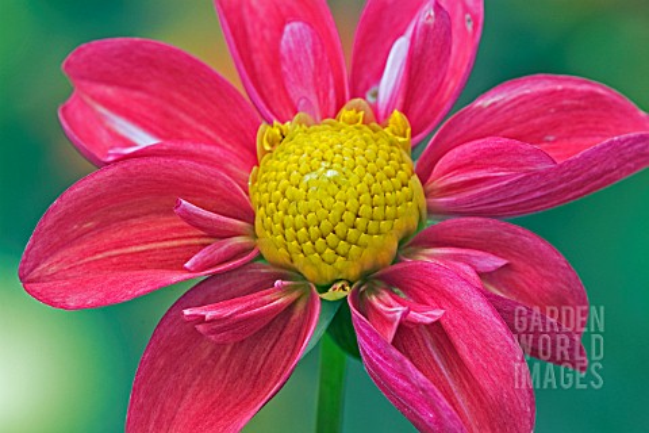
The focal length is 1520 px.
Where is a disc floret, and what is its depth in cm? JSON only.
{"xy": [335, 194], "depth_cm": 17.0}
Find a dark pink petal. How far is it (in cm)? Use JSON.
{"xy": [125, 232], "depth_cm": 17.0}
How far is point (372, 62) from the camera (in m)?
0.189
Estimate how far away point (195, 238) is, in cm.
17.3
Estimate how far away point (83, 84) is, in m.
0.186
